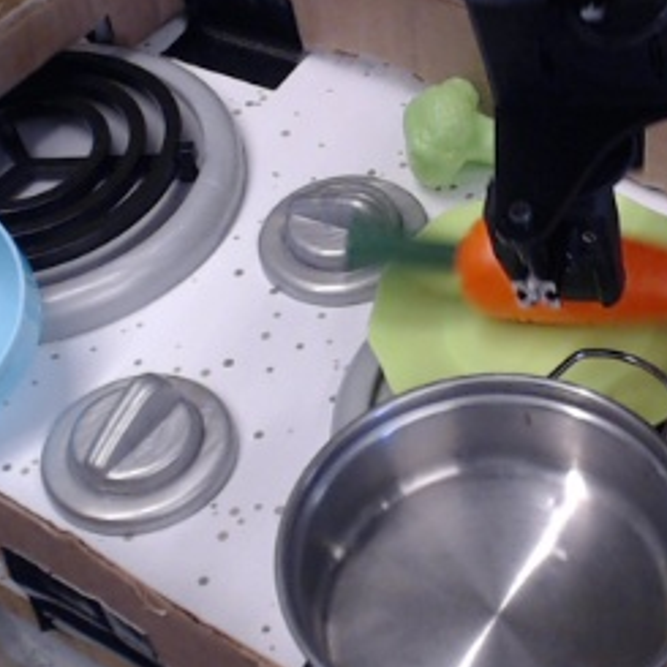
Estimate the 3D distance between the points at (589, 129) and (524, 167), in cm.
1.7
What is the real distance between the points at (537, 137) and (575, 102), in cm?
1.2
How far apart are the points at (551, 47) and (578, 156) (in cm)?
2.5
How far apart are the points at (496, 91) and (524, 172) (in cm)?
2.0
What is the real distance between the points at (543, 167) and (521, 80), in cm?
2.0
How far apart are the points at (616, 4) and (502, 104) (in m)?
0.043
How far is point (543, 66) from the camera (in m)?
0.362
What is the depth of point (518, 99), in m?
0.372
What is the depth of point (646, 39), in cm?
35.1
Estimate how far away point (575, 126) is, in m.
0.370
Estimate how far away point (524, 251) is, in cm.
35.5
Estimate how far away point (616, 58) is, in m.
0.357
